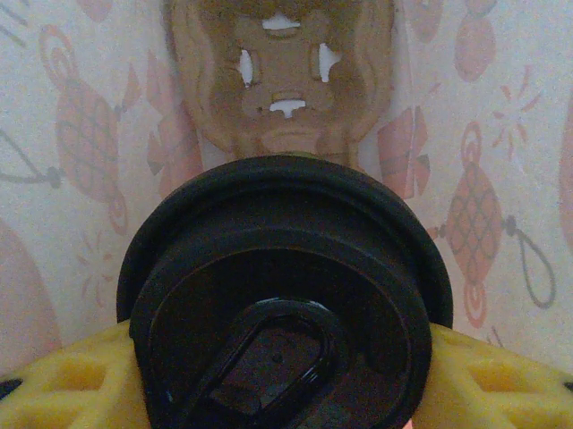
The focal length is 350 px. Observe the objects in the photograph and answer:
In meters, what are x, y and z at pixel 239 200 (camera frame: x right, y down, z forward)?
(-0.011, -0.002, 0.079)

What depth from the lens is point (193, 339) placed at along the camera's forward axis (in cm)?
7.8

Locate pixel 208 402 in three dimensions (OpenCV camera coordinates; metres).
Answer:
(-0.019, 0.044, 0.080)

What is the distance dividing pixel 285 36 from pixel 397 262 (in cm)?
18.2

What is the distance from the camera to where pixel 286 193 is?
79mm

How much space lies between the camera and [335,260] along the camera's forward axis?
0.223 feet

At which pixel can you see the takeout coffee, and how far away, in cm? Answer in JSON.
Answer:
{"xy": [286, 296], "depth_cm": 7.4}

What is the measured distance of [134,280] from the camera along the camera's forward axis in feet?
0.287

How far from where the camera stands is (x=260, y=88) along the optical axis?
8.63 inches

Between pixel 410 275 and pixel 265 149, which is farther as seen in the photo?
pixel 265 149

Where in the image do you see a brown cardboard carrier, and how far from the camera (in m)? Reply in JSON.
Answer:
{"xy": [286, 80], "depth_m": 0.218}

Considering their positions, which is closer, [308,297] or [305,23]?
[308,297]

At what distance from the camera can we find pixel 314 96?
22.0cm

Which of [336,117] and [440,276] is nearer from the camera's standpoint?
[440,276]

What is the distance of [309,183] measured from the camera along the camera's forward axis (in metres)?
0.079

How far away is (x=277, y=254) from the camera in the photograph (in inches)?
2.82
